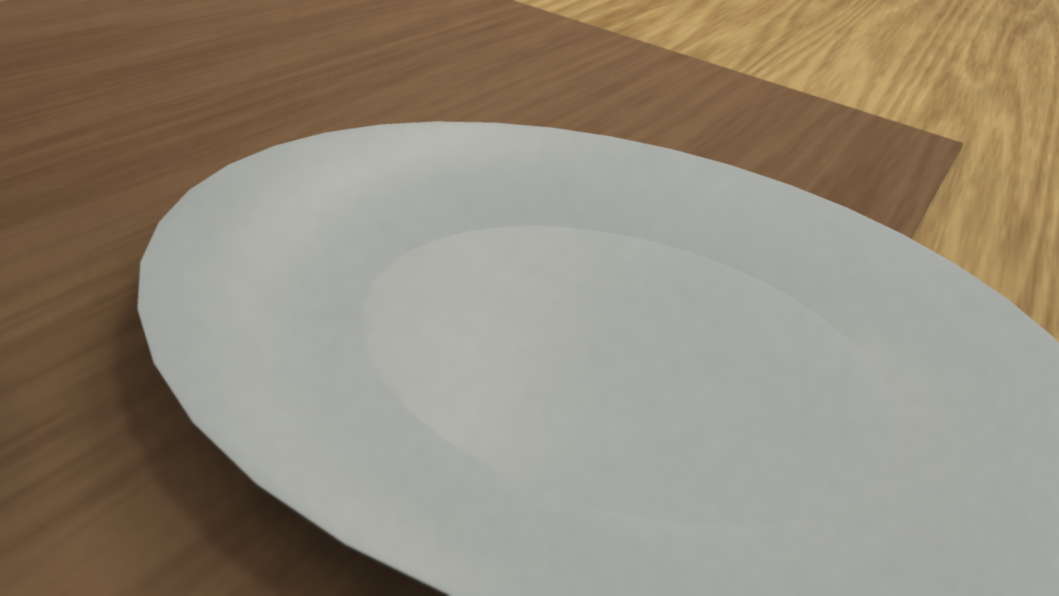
depth at the plate at column 605, row 370: 26.4cm
farther-by the spot at column 563, row 161 vs the spot at column 1017, row 339: 5.7cm
depth at the spot at column 982, row 331: 30.0cm
the spot at column 568, row 238 depth (from camera): 32.5cm
greater camera distance (the spot at column 523, row 290, the spot at column 730, row 184): The spot at column 730, row 184
the spot at column 822, row 206 distance from viewpoint: 35.3cm
